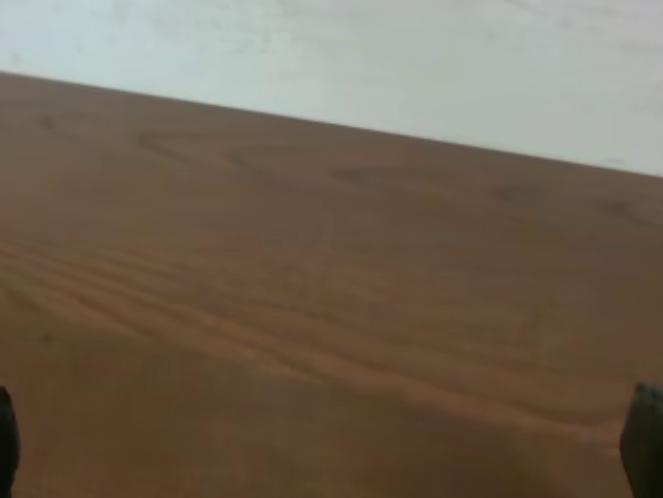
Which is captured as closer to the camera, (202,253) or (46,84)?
(202,253)

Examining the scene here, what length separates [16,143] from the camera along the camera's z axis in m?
0.551

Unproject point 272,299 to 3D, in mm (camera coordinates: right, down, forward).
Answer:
(-38, 32, 393)

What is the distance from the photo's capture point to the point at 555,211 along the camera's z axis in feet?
1.690

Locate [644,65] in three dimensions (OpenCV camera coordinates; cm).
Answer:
(27.2, -15.9, 53.1)

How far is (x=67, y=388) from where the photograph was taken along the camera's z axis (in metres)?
0.320

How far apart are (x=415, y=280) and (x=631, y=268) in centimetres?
16.4

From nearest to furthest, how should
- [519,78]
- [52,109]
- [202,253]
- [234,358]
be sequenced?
[234,358], [202,253], [519,78], [52,109]

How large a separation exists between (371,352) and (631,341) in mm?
163

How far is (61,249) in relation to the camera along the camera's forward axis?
0.419 m

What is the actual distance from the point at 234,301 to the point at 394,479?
0.496 feet

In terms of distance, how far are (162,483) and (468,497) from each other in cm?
13.8

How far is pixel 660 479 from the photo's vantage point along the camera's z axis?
90 mm

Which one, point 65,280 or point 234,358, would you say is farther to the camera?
point 65,280

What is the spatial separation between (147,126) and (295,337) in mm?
332

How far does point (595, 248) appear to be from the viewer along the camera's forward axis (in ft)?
1.545

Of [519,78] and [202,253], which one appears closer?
[202,253]

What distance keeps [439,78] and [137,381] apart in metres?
0.400

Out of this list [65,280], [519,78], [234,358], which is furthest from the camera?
[519,78]

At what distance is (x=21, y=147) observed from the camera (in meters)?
0.545

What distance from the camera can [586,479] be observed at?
0.299 metres

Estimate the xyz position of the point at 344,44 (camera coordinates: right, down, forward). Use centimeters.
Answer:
(1.3, -19.8, 58.7)

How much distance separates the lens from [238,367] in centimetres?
34.2
